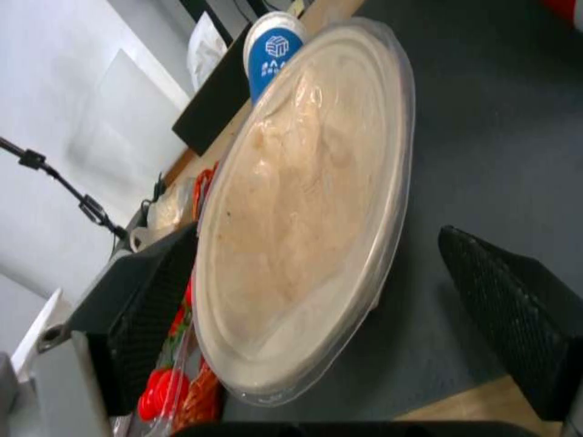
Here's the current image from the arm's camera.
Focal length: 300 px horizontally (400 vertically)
What's the camera's distance to the surface at [535, 154], in millimeters? A rough figure will do. Answer: approximately 143 millimeters
Depth estimate for the surface at [570, 51], please. Measure in millimeters. A rough figure will do. Answer: approximately 158 millimeters
Where along the depth axis is the surface at [521, 277], counting from the camera, in millimeters? A rough figure will do. Answer: approximately 81 millimeters
How far is the surface at [38, 144] from me, looking through this camera, in millimeters? A rough figure will do. Answer: approximately 818 millimeters
what depth is the surface at [41, 202] at
Measure in millimeters. A rough figure will do. Answer: approximately 920 millimeters
i need the depth for the surface at [498, 62]
Measure in millimeters. A rough figure will do. Answer: approximately 191 millimeters
Estimate the camera's range to the surface at [33, 57]. Measure in millimeters. A rough figure will do. Answer: approximately 697 millimeters
If I drew a straight line from the surface at [570, 51] to the surface at [535, 154], how long would it be, in millimeters? A rough figure will do. Answer: approximately 57 millimeters
